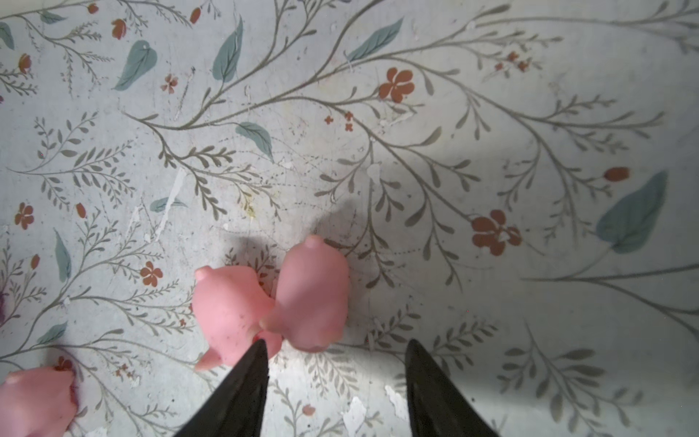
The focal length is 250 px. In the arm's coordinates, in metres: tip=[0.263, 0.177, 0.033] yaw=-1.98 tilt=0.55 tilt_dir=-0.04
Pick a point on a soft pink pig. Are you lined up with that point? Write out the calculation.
Soft pink pig: pixel (307, 316)
Going straight down, the gripper lands at: (336, 347)
Gap right in the picture ≈ -0.011 m
Gap up in the picture ≈ 0.013 m
Picture right, in the arm's axes = (cos(yaw), sin(yaw)) = (cos(-1.98), sin(-1.98)) = (-0.398, -0.917)
Picture up, in the arm's axes = (-sin(yaw), cos(yaw)) = (0.917, -0.398)
Move = gap right × picture right + gap up × picture up = -0.011 × (-0.398, -0.917) + 0.013 × (0.917, -0.398) = (0.016, 0.005) m
New position = tip + move = (0.263, 0.177) + (0.016, 0.005) = (0.279, 0.182) m
Distance to move = √(0.016² + 0.005²) = 0.017 m
Lined up (within 0.02 m)? 0.017 < 0.02, so yes
